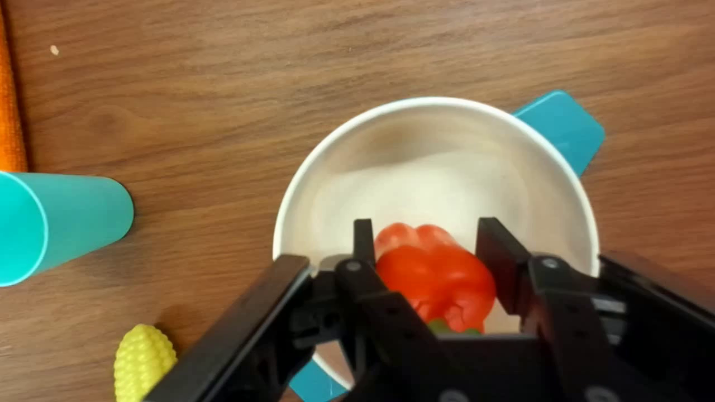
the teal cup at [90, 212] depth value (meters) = 0.198
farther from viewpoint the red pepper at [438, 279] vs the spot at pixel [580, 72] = spot at pixel [580, 72]
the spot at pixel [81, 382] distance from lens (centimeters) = 24.6
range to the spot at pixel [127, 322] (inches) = 9.5
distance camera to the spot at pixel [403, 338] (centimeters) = 8.7
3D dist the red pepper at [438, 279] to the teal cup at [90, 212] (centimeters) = 16.8
